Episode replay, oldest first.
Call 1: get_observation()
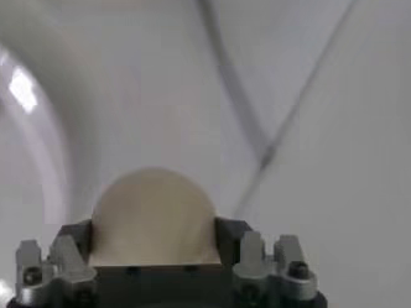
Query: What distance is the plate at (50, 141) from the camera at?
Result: about 14.0 inches
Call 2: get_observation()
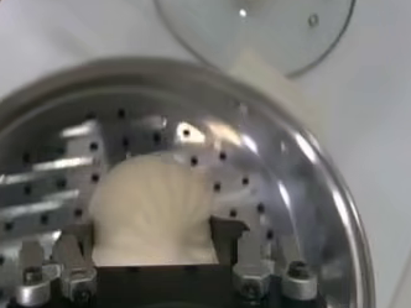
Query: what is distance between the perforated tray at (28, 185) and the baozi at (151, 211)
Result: about 4.4 inches
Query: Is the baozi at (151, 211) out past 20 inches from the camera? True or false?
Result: false
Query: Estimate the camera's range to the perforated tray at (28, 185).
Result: about 11.0 inches
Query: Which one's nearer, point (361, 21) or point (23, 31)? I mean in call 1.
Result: point (23, 31)
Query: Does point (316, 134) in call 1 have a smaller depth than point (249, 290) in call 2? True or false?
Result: false
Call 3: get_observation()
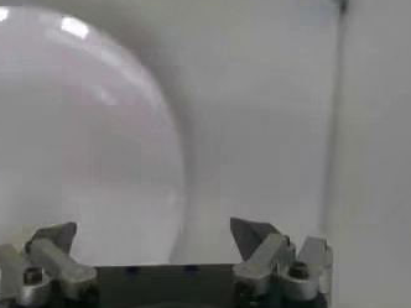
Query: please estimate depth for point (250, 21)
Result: about 18.0 inches
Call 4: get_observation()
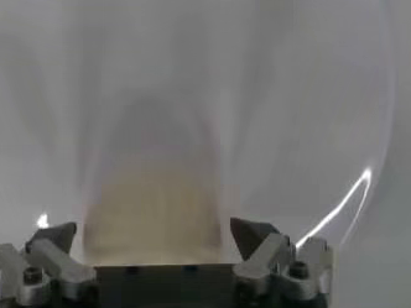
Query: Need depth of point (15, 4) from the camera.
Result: about 8.8 inches
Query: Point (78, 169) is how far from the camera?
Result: about 9.5 inches
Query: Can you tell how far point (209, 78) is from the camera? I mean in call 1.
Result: about 18.1 inches
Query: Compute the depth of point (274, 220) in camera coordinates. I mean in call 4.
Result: about 10.6 inches
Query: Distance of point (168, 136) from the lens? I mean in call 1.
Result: about 17.4 inches
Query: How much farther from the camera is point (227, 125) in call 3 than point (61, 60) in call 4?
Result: 8.4 inches
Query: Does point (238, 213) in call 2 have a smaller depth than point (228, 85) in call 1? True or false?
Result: true
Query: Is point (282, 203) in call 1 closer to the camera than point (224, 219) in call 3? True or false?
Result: false
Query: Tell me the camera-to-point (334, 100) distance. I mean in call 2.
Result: about 21.5 inches
